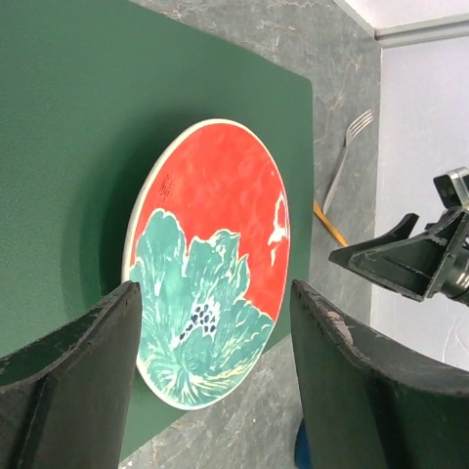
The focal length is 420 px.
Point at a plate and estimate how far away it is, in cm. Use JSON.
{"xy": [208, 234], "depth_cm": 32.9}
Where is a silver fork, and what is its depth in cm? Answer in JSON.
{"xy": [361, 122], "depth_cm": 66.6}
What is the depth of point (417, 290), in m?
0.423
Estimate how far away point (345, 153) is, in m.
0.614
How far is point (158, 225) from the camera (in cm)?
27.6
